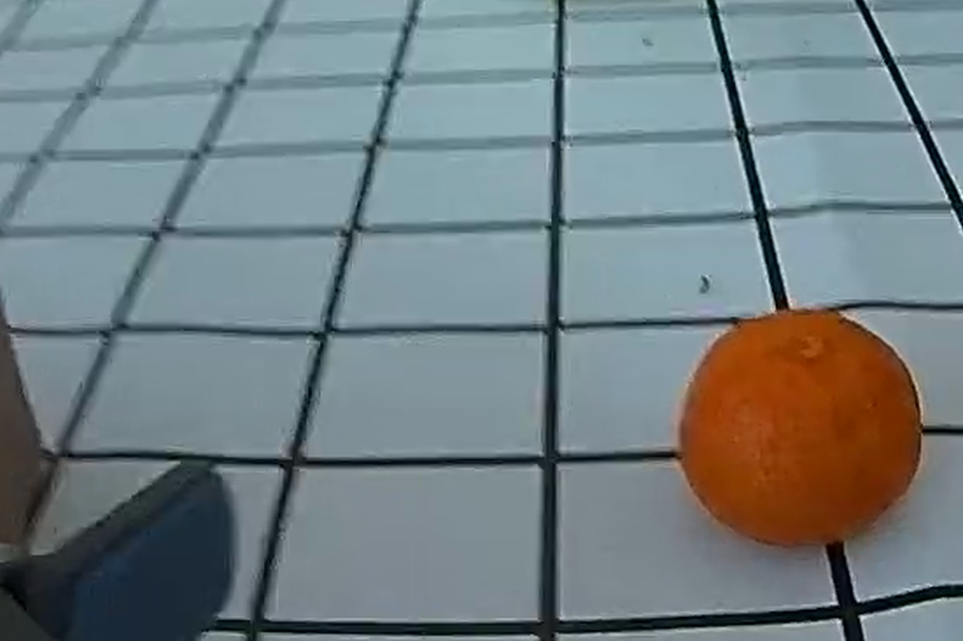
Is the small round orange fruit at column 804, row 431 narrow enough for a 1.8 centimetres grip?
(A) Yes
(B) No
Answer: (B) No
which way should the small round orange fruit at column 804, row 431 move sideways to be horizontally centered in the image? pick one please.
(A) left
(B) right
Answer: (A) left
